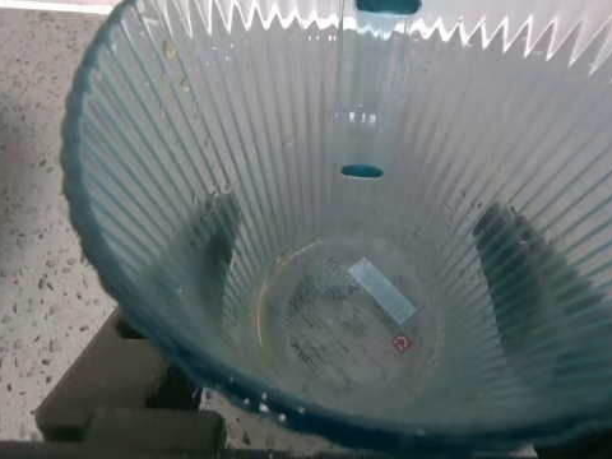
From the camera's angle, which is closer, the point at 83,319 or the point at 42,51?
the point at 83,319

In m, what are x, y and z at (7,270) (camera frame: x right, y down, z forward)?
(-0.114, 0.016, 0.160)

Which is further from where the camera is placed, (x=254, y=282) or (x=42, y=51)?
(x=42, y=51)

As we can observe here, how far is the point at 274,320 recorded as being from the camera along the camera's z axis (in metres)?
0.144

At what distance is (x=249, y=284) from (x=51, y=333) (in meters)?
0.074

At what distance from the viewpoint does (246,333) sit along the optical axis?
0.134 metres

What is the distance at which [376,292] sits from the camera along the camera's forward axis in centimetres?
14.8

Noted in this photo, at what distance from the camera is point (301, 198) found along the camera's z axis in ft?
0.478

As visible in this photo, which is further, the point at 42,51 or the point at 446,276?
the point at 42,51

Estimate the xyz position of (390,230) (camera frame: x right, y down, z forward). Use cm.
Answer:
(3.1, 0.0, 15.3)

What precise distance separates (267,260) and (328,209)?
0.029 meters

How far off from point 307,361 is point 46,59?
0.657ft

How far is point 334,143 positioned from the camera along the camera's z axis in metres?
0.139

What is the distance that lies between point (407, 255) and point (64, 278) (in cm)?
12.9

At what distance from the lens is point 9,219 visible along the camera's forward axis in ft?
0.559

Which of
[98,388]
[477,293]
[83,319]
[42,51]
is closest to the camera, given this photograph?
[98,388]

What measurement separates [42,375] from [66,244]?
0.164ft

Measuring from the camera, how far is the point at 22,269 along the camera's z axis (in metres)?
0.160

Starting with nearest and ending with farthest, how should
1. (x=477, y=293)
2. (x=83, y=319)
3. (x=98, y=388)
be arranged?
(x=98, y=388)
(x=477, y=293)
(x=83, y=319)

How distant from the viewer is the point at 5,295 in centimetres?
15.6

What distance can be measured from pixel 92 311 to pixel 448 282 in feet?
0.420

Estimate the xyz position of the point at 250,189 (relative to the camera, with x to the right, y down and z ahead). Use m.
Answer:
(-0.017, -0.013, 0.132)

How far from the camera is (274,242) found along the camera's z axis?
14.7cm
